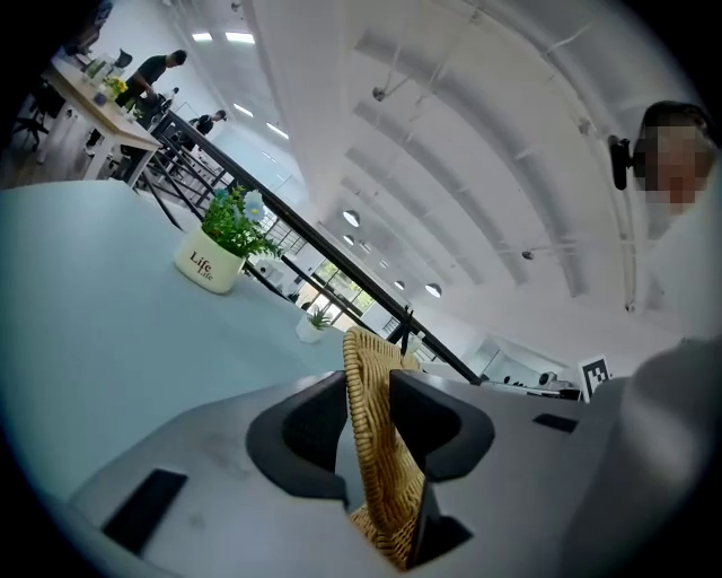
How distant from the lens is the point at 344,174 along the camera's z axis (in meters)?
4.660

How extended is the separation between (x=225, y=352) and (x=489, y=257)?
15.950 ft

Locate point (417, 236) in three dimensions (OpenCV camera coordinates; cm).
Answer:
(167.3, -167.3, 510.6)

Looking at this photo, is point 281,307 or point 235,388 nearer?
point 235,388

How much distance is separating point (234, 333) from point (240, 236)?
161mm

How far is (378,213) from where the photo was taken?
5.425m

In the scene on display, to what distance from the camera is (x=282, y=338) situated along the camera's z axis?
31.5 centimetres

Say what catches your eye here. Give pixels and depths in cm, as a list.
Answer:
- white planter (211, 263): 22.2 cm

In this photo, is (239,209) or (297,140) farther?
(297,140)

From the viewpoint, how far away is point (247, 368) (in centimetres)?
18.8

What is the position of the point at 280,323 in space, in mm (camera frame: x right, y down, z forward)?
(-187, 75, 354)

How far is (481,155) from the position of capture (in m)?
1.980

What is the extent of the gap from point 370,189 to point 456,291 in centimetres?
430.3

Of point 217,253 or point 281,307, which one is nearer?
point 217,253

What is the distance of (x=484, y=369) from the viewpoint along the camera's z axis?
155.73 inches

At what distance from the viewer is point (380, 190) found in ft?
14.523

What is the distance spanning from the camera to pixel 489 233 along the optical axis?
124.44 inches

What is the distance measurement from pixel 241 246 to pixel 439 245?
205.73 inches
